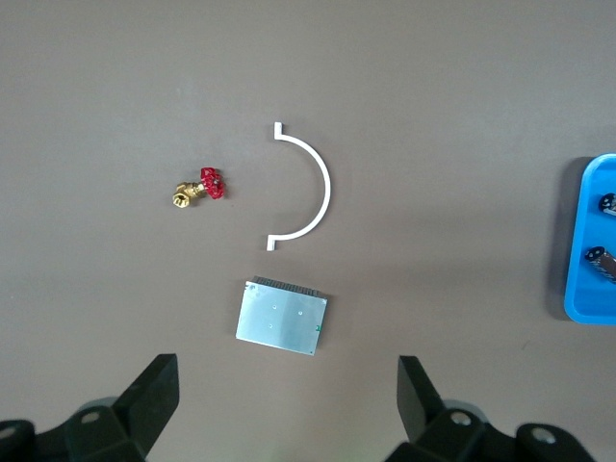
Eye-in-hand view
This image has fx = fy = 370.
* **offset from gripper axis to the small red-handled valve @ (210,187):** Left: 142 millimetres, then up: 99 millimetres.
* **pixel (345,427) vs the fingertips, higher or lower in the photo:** Lower.
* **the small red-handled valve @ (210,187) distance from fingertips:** 441 millimetres.
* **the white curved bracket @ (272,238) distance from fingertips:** 430 millimetres.
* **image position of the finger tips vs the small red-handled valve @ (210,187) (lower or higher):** Lower.
